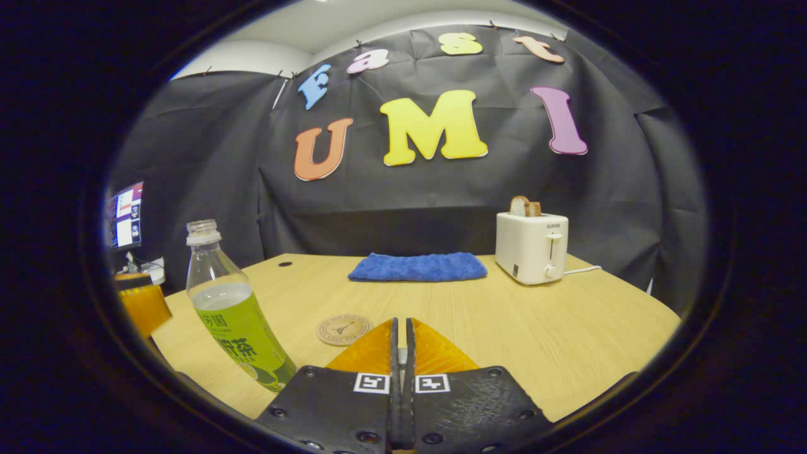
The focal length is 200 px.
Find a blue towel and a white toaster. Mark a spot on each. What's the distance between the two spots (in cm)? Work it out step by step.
Blue towel: at (418, 267), depth: about 51.7 cm
White toaster: at (530, 248), depth: about 34.9 cm
Gap across the image: about 22.8 cm
Depth gap = 51.7 - 34.9 = 16.8 cm
Total distance = sqrt(gap across the image^2 + depth gap^2) = sqrt(22.8^2 + 16.8^2) = 28.3 cm
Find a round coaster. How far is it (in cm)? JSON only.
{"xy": [344, 329], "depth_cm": 26.0}
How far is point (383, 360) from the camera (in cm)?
8.4
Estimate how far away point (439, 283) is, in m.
0.44
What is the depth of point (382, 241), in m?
0.69
